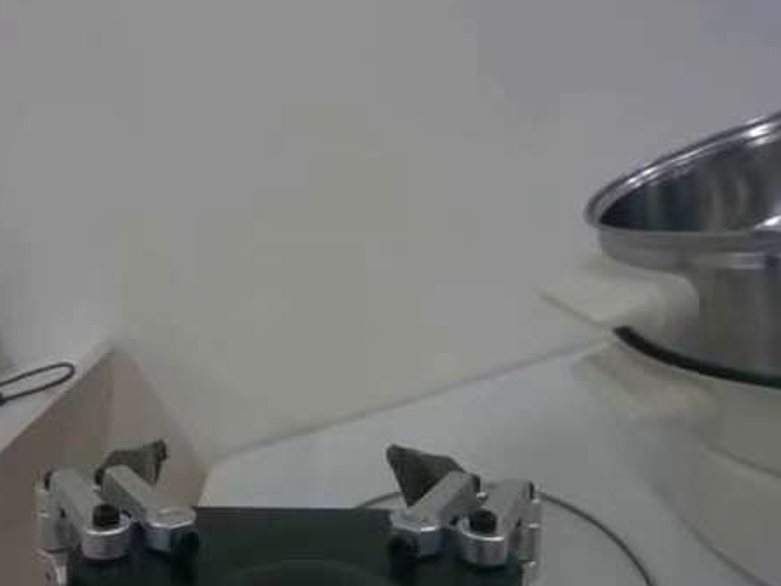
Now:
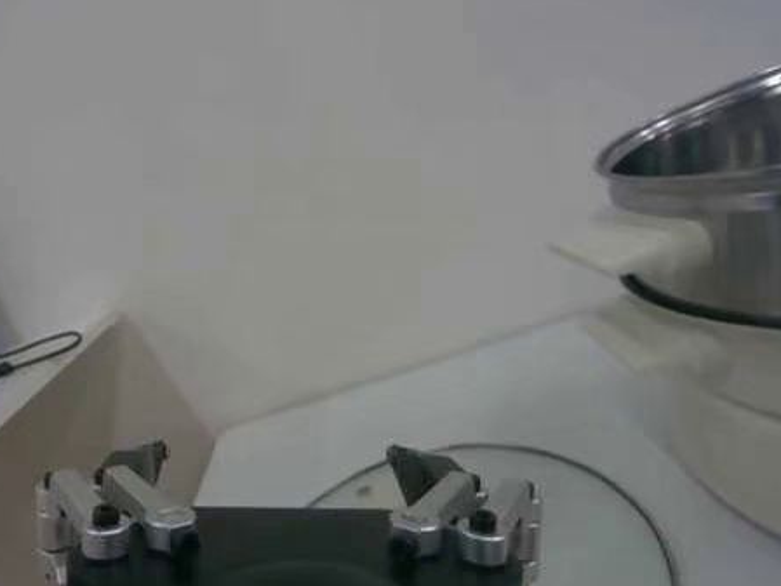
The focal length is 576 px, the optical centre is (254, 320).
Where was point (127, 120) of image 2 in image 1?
[125, 153]
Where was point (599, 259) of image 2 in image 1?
[589, 311]
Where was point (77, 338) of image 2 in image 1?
[70, 369]
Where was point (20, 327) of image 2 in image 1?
[13, 356]
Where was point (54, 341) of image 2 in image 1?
[48, 372]
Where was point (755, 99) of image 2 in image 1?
[739, 150]
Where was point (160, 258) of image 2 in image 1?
[155, 289]
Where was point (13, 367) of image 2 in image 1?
[4, 398]
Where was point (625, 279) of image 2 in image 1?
[616, 330]
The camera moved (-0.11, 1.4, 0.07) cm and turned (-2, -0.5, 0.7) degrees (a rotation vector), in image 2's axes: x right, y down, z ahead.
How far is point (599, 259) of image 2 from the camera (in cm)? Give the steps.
Same point in image 1: (589, 311)
Lens distortion: small
Without the rotation = (589, 311) rotated by (2, 0.5, -0.7) degrees = (596, 287)
Disparity in y = 287 − 259 = 28 px
Pixels from centre = 287 − 320 = -33 px
Depth = (focal length × move down − pixels from centre × move ahead) ÷ disparity = (576 × 1.4 − (-33) × 0.07) ÷ 28 = (806.4 − (-2.31)) ÷ 28 = 808.71 ÷ 28 = 28.9 cm
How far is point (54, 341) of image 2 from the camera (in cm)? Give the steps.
Same point in image 1: (48, 372)
Lens distortion: small
Without the rotation = (48, 372) rotated by (2, 0.5, -0.7) degrees = (55, 354)
Disparity in y = 354 − 341 = 13 px
Pixels from centre = 354 − 320 = 34 px
Depth = (focal length × move down − pixels from centre × move ahead) ÷ disparity = (576 × 1.4 − 34 × 0.07) ÷ 13 = (806.4 − 2.38) ÷ 13 = 804.02 ÷ 13 = 61.8 cm
